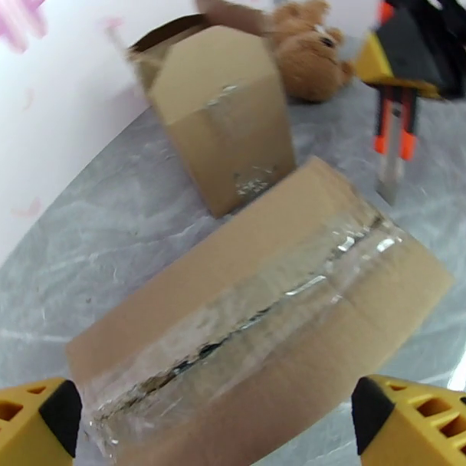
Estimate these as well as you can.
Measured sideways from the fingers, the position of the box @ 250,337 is 1.5 centimetres right.
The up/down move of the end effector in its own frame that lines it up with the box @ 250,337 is 4.3 centimetres down.
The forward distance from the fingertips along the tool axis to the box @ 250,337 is 7.1 centimetres.
